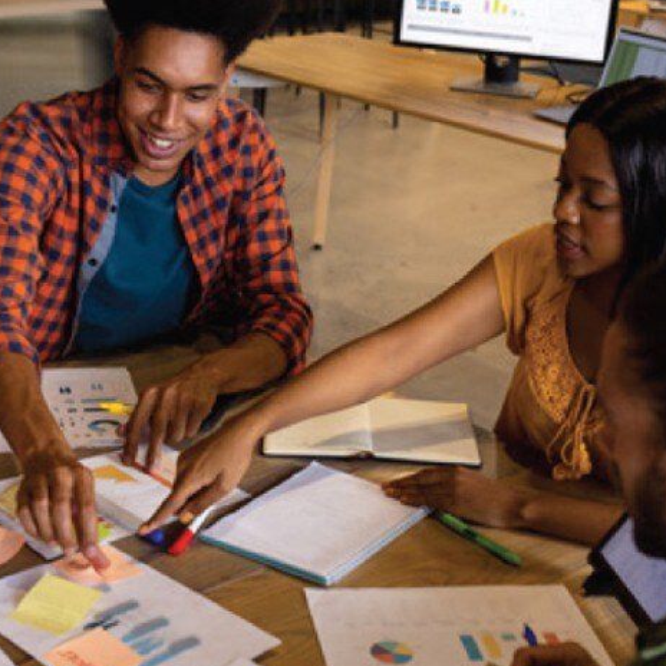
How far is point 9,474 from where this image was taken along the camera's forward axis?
163 cm

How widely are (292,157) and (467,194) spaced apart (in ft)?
2.55

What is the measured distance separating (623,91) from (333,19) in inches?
238

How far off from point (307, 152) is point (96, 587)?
453 cm

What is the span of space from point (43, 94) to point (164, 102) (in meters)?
2.45

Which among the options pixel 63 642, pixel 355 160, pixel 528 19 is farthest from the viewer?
pixel 355 160

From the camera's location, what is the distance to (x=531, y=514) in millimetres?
1585

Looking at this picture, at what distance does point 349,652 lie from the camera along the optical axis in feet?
4.40

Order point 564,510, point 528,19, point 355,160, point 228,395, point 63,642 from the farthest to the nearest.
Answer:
1. point 355,160
2. point 528,19
3. point 228,395
4. point 564,510
5. point 63,642

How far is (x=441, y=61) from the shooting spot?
171 inches

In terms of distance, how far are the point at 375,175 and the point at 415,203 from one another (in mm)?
381

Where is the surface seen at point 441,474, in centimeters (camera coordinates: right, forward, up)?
(13, 164, -17)

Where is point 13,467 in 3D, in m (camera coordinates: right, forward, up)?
(-0.38, 1.65, -0.16)

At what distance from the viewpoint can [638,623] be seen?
1.39 meters

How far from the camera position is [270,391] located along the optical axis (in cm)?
195

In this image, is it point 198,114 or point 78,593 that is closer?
point 78,593

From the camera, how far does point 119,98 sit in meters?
1.98

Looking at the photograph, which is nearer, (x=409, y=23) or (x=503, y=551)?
(x=503, y=551)

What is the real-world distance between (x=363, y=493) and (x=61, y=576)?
0.39 metres

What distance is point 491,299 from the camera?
1.95m

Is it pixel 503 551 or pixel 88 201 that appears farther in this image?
pixel 88 201

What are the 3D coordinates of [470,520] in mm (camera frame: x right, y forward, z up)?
(159, 1600, -217)

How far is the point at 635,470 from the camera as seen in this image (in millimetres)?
1015
